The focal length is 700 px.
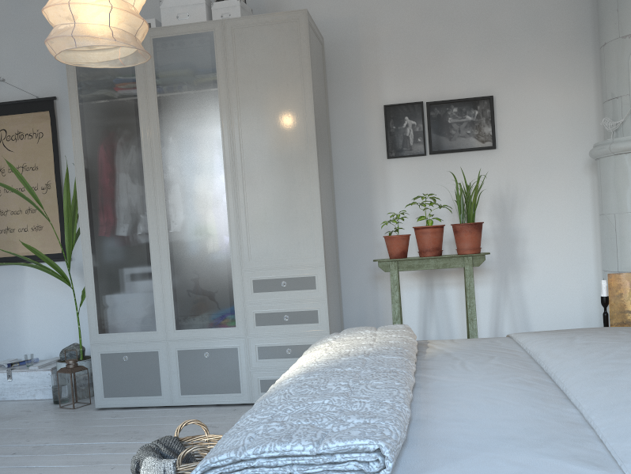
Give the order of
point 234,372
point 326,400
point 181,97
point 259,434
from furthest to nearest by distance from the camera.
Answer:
1. point 181,97
2. point 234,372
3. point 326,400
4. point 259,434

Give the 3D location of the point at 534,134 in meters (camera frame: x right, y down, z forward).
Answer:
(1.37, -0.64, 4.41)

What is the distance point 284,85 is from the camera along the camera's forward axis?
3.91 meters

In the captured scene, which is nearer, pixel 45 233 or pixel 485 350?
pixel 485 350

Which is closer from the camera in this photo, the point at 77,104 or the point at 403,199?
the point at 77,104

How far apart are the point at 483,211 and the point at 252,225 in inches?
59.7

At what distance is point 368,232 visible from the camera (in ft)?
15.1

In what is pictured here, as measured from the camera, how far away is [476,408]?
1.50 metres

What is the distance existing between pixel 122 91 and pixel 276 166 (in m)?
3.73

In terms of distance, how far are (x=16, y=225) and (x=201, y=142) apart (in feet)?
7.29

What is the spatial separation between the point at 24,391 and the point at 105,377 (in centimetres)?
81

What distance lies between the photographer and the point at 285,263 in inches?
154

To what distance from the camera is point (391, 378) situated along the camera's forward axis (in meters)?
1.63

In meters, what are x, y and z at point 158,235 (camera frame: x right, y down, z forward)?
(-0.90, -0.01, 4.03)

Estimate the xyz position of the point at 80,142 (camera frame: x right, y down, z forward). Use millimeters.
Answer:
(-1367, -550, 4102)

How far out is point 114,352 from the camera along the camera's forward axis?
13.4 feet

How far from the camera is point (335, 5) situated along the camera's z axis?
4.60 metres

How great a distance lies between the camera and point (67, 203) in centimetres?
448

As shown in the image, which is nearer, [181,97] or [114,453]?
[114,453]

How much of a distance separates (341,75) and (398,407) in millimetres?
3478

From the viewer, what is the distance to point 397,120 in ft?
14.9

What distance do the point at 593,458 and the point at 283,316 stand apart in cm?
282

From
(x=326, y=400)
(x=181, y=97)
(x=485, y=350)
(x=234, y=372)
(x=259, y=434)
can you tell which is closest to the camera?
(x=259, y=434)
